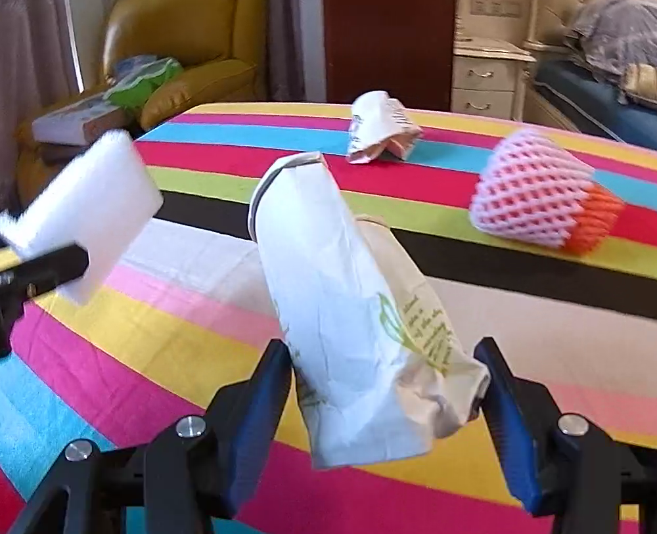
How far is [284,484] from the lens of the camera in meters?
0.155

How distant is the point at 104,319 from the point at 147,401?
0.085 m

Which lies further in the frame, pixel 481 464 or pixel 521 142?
pixel 521 142

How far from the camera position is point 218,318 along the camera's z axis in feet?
0.782

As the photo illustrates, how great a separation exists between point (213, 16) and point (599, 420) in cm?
173.2

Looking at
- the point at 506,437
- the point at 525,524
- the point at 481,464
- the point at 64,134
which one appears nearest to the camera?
the point at 506,437

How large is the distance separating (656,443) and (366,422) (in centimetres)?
16.5

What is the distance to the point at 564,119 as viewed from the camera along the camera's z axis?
51.78 inches

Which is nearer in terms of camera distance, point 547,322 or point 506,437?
point 506,437

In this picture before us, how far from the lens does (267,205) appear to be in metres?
0.111

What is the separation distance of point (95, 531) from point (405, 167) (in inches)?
14.38

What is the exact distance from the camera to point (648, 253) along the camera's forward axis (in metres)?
0.236

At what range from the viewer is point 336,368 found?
0.091 metres

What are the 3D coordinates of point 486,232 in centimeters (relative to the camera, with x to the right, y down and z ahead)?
(10.9, -2.4, 26.4)

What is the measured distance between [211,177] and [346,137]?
0.510 feet

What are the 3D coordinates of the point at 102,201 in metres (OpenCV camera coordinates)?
(-0.117, -0.032, 0.183)

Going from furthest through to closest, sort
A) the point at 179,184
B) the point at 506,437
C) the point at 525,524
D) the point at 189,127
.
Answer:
the point at 189,127 → the point at 179,184 → the point at 525,524 → the point at 506,437

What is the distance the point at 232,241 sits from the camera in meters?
0.301

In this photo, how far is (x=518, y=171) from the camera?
0.745 feet

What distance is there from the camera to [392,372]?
3.15 inches

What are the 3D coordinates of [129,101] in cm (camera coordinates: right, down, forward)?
(-69.4, -54.0, 117.2)

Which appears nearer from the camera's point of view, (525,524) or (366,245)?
(366,245)

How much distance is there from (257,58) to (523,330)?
167.5 cm
